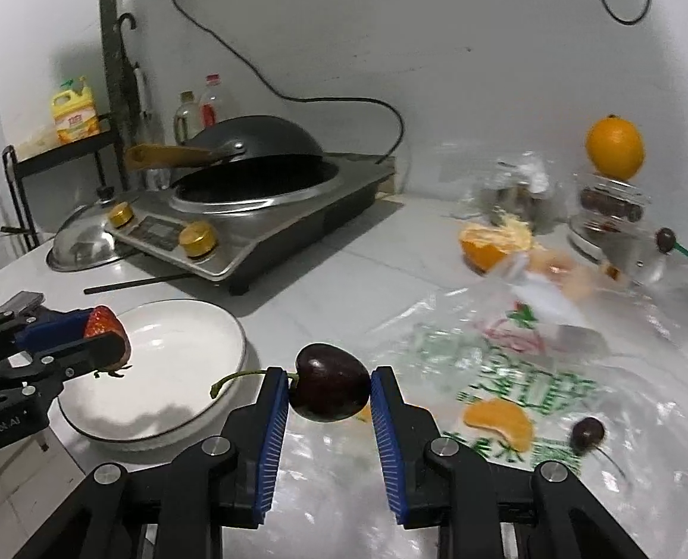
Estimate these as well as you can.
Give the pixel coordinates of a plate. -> 167,362
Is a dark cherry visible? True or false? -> True
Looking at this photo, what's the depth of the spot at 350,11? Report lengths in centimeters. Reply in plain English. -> From where the picture was taken, the spot at 350,11 is about 58.8cm away.
